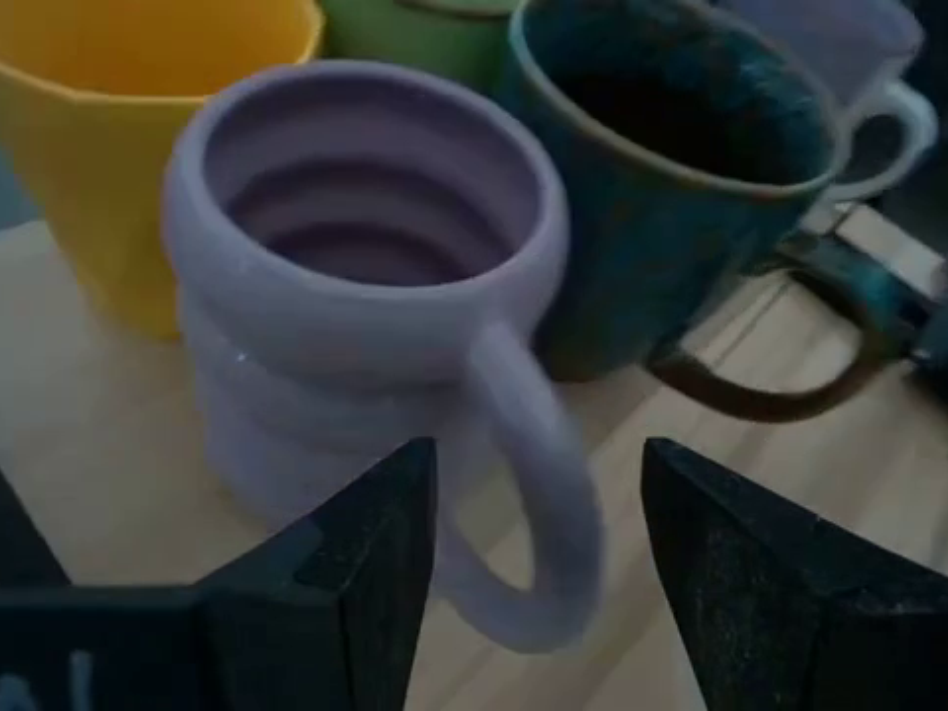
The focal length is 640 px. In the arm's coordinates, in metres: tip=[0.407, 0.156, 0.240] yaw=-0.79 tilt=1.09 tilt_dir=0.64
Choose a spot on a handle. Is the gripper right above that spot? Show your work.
Handle: at (528, 474)
Going straight down, the gripper lands at: (546, 481)
Offset right in the picture ~ -0.002 m
Offset up in the picture ~ 0.002 m
Picture right, in the arm's axes = (cos(yaw), sin(yaw)) = (cos(-0.79), sin(-0.79)) = (0.704, -0.710)
Picture up, in the arm's axes = (-sin(yaw), cos(yaw)) = (0.710, 0.704)
Move = offset right * picture right + offset up * picture up = -0.002 * (0.704, -0.710) + 0.002 * (0.710, 0.704) = (0.000, 0.003) m
New position = tip + move = (0.407, 0.156) + (0.000, 0.003) = (0.407, 0.159) m
Distance to move = sqrt(0.000**2 + 0.003**2) = 0.003 m
Lined up (within 0.02 m)? 0.003 < 0.02, so yes
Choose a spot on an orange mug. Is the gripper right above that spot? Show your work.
Orange mug: at (115, 119)
Going straight down, the gripper lands at: (546, 481)
Offset right in the picture ~ -0.097 m
Offset up in the picture ~ 0.073 m
Picture right, in the arm's axes = (cos(yaw), sin(yaw)) = (cos(-0.79), sin(-0.79)) = (0.704, -0.710)
Picture up, in the arm's axes = (-sin(yaw), cos(yaw)) = (0.710, 0.704)
Move = offset right * picture right + offset up * picture up = -0.097 * (0.704, -0.710) + 0.073 * (0.710, 0.704) = (-0.016, 0.120) m
New position = tip + move = (0.407, 0.156) + (-0.016, 0.120) = (0.391, 0.276) m
Distance to move = sqrt((-0.016)**2 + 0.120**2) = 0.121 m
Lined up (within 0.02 m)? 0.121 >= 0.02, so no
